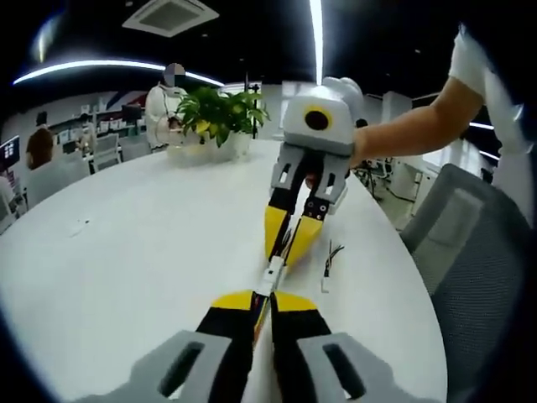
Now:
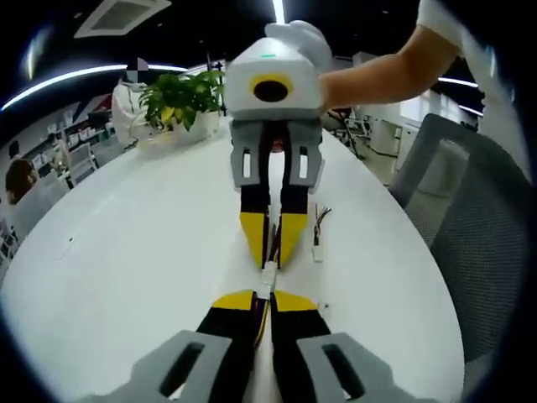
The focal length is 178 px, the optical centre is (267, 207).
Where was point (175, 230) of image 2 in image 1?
[196, 239]
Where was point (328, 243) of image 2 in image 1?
[337, 276]
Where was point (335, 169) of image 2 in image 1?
[353, 208]
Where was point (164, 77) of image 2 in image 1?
[204, 90]
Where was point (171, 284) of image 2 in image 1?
[184, 287]
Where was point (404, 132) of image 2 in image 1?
[424, 177]
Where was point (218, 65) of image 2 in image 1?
[255, 87]
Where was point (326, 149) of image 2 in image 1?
[349, 185]
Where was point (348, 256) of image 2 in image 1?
[353, 290]
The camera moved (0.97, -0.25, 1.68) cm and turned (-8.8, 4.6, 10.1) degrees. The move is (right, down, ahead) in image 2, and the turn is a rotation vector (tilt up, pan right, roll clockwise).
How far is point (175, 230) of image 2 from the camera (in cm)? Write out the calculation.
In image 1: (196, 239)
Lens distortion: too large to triangulate
Estimated depth ~ 21.3 cm
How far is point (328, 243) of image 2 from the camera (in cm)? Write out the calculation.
In image 1: (337, 276)
Lens distortion: too large to triangulate
Estimated depth ~ 18.4 cm
